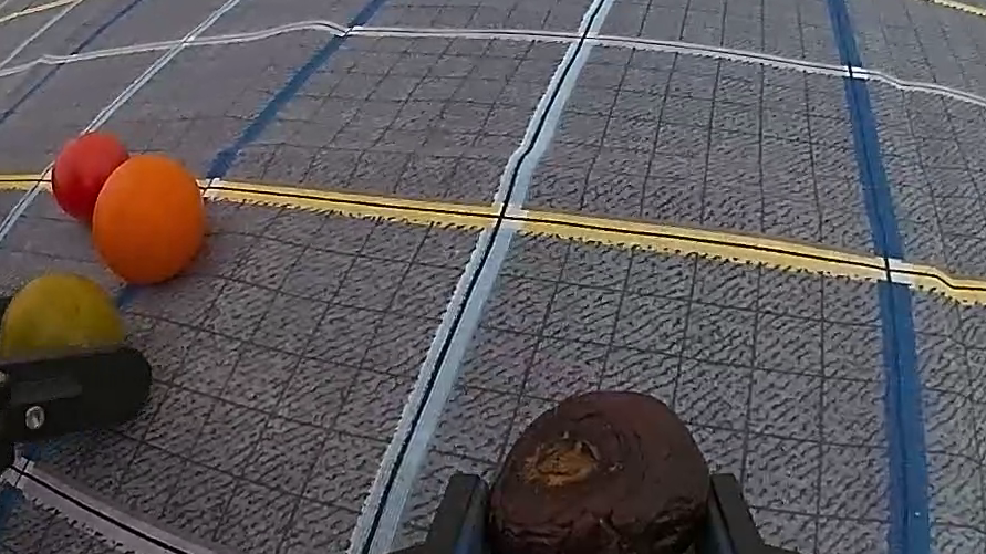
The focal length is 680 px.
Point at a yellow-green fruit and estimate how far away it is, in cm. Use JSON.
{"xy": [56, 312], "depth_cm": 12.8}
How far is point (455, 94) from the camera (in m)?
0.224
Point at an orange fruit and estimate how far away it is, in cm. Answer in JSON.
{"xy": [149, 217], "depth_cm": 15.5}
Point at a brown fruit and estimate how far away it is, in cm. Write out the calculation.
Location: (598, 497)
Edge pixels: (493, 489), (707, 489)
Size in pixels = 707 - 493 = 214 px
True size ≈ 3.5 cm
Depth = focal length * true size / size in pixels = 680 * 3.5 / 214 = 11.1 cm
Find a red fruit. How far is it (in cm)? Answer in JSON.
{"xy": [87, 161], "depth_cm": 17.6}
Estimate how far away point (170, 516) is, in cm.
12.5
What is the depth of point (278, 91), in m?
0.234
